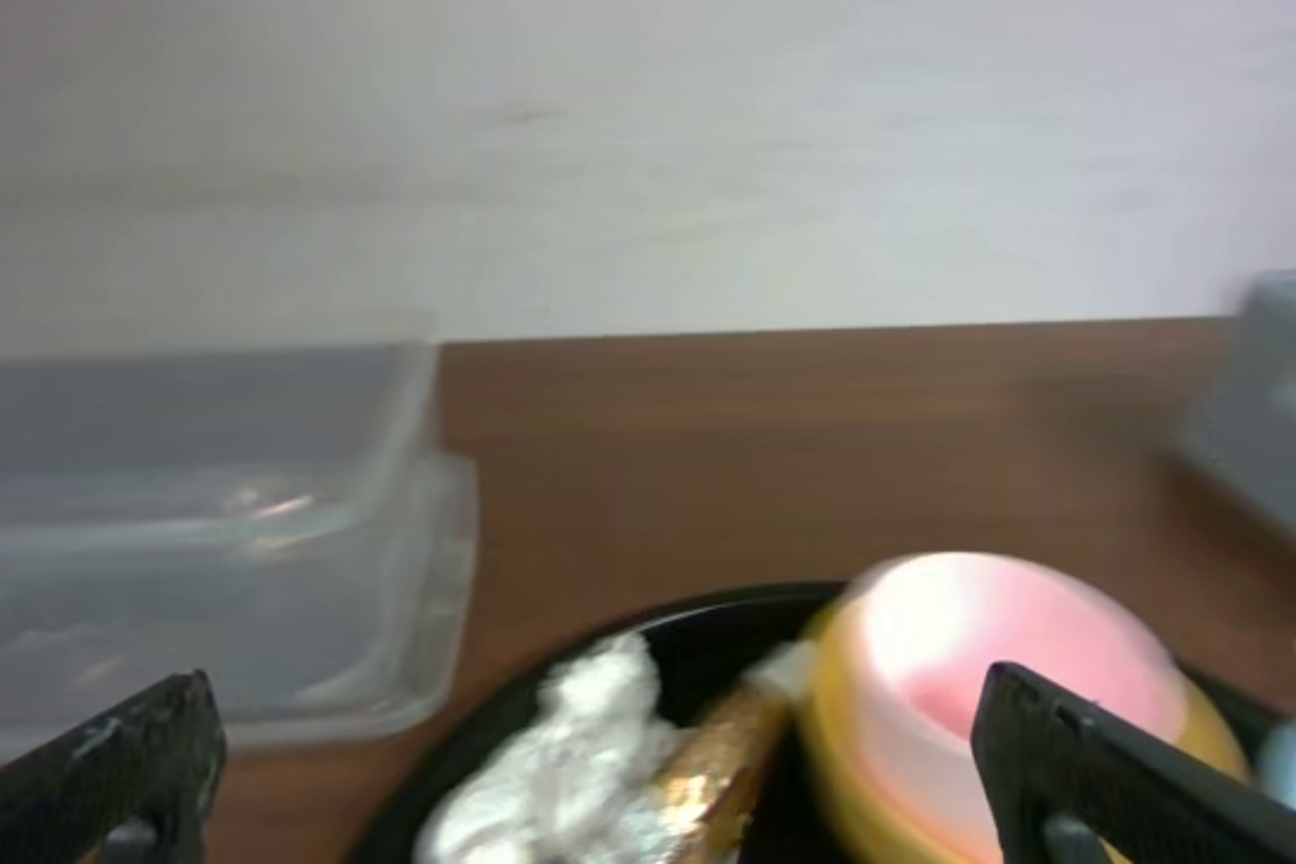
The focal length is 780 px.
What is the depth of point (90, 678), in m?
0.288
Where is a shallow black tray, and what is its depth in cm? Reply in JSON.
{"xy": [711, 632], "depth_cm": 32.3}
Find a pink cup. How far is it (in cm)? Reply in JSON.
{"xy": [963, 610], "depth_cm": 22.3}
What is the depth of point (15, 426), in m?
0.425
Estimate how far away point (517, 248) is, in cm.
59.3
